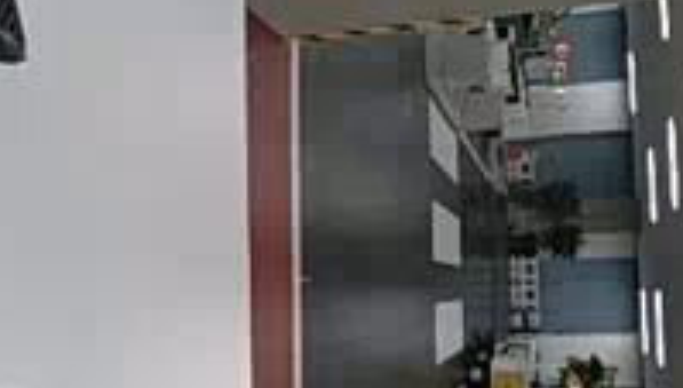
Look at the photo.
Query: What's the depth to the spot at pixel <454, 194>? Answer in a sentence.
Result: Along the camera's viewing axis, the spot at pixel <454, 194> is 867.1 cm out.
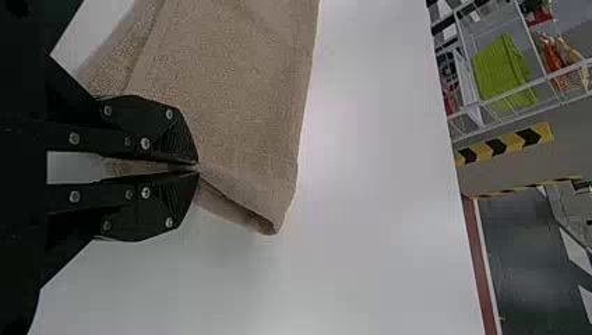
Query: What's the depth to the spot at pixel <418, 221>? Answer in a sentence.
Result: Along the camera's viewing axis, the spot at pixel <418, 221> is 43.6 cm out.
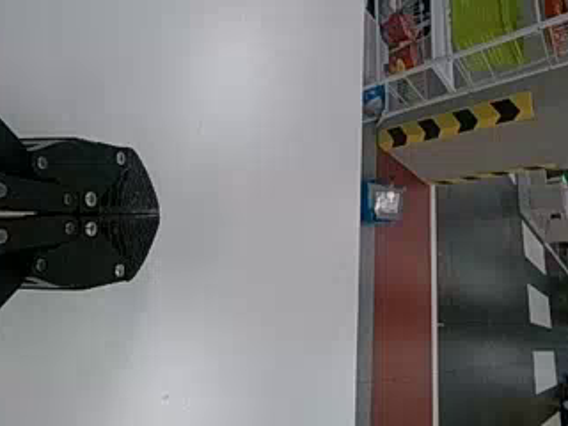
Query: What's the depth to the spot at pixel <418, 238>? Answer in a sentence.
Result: Along the camera's viewing axis, the spot at pixel <418, 238> is 262.2 cm out.
